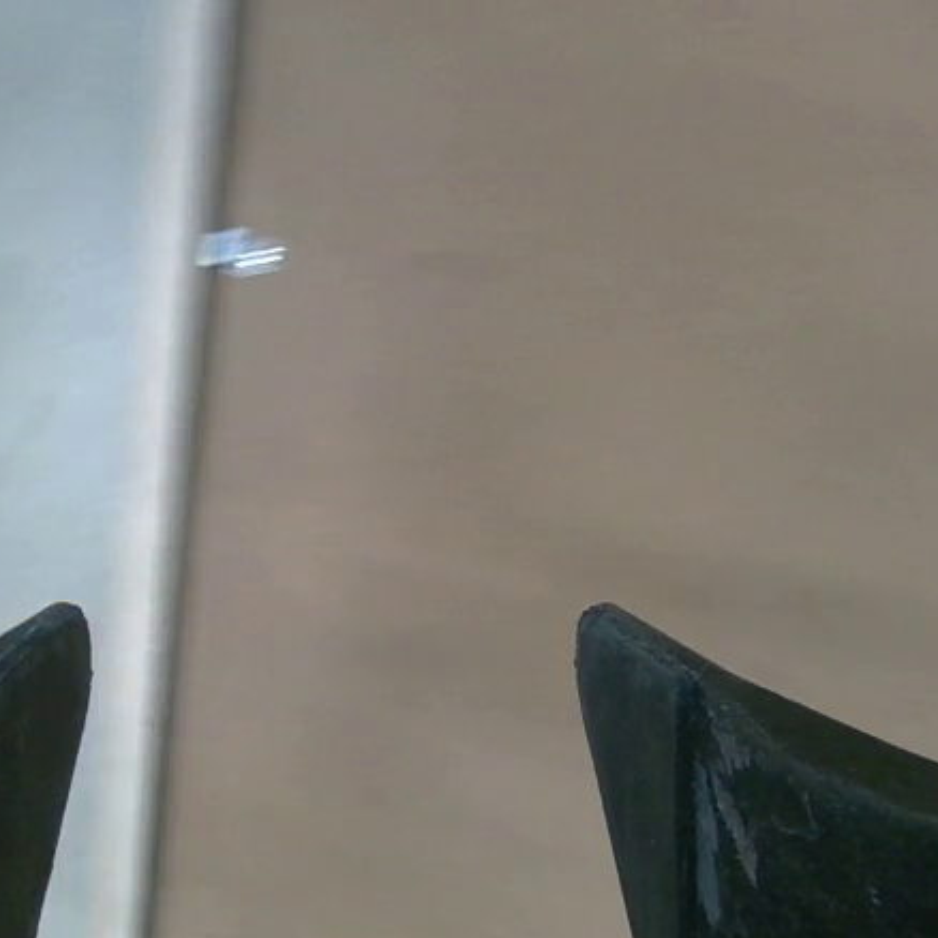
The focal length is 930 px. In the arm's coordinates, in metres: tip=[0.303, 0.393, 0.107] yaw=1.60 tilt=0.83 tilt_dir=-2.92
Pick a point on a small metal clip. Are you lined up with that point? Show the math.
Small metal clip: at (247, 255)
Going straight down, the gripper lands at: (408, 558)
Gap right in the image ≈ -0.042 m
Gap up in the image ≈ 0.077 m
Image right, in the arm's axes = (cos(yaw), sin(yaw)) = (cos(1.60), sin(1.60)) = (-0.029, 1.000)
Image up, in the arm's axes = (-sin(yaw), cos(yaw)) = (-1.000, -0.029)
Move = gap right · image right + gap up · image up = -0.042 · (-0.029, 1.000) + 0.077 · (-1.000, -0.029) = (-0.076, -0.044) m
Goal = tip + move = (0.303, 0.393) + (-0.076, -0.044) = (0.227, 0.349) m
Length of the move = √((-0.076)² + (-0.044)²) = 0.088 m
Lined up (within 0.02 m)? 0.088 ≥ 0.02, so no
